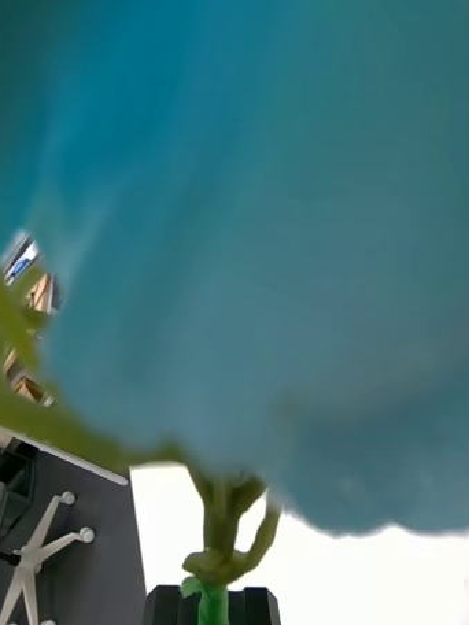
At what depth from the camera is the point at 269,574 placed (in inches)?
19.89

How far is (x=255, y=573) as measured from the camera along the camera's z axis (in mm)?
519

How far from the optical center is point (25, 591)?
2273mm

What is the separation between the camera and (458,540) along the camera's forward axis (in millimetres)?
389

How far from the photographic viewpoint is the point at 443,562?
388 millimetres

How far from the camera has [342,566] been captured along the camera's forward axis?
447 mm

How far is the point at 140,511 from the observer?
73.5 centimetres

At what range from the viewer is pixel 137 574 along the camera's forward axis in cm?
190.7

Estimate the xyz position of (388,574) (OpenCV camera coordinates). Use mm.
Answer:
(121, 206, 415)

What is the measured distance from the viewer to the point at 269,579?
50.3cm
